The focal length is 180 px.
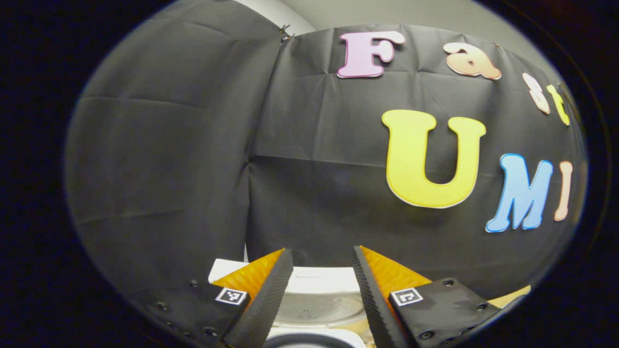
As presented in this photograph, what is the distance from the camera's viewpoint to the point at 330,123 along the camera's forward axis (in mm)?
669

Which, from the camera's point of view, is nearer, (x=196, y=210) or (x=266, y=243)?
(x=196, y=210)

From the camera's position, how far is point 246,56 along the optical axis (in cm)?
67.1

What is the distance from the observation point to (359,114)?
0.603 m

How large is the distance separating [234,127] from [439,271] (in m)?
1.074

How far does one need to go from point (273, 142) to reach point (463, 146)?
760 mm

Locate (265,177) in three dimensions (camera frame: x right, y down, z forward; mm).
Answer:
(-201, 18, 781)

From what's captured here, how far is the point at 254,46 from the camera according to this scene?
2.264 ft

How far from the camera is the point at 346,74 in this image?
0.650m

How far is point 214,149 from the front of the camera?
2.068 ft

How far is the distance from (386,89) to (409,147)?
0.283m

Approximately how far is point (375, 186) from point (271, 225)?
1.621 ft

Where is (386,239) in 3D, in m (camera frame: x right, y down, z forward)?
(0.264, 0.264, 0.528)

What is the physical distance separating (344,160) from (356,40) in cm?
74.0

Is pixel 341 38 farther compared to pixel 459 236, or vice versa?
pixel 341 38

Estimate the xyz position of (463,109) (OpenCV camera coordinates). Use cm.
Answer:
(53.9, -26.1, 39.5)

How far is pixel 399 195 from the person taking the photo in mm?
504

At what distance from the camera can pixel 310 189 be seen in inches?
26.59

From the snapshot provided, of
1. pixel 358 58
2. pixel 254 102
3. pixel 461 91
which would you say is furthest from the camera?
pixel 254 102

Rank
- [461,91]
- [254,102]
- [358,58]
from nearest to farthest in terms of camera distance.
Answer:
[461,91] → [358,58] → [254,102]

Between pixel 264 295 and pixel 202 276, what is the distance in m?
0.788

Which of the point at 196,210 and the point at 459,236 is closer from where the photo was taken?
the point at 459,236

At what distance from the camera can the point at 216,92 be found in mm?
592
